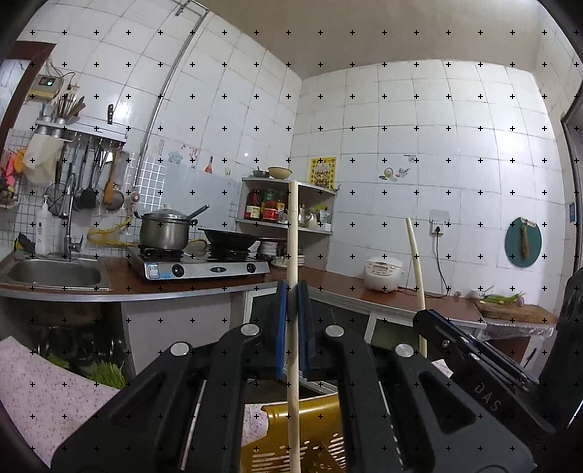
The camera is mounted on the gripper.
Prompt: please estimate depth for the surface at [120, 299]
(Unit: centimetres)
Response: 55.1 centimeters

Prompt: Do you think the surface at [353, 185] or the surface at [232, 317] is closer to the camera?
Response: the surface at [232, 317]

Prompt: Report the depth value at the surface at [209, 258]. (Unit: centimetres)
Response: 105.9 centimeters

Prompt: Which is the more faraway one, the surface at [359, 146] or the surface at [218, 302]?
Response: the surface at [359, 146]

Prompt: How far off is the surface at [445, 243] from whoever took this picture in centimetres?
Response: 125.5 centimeters

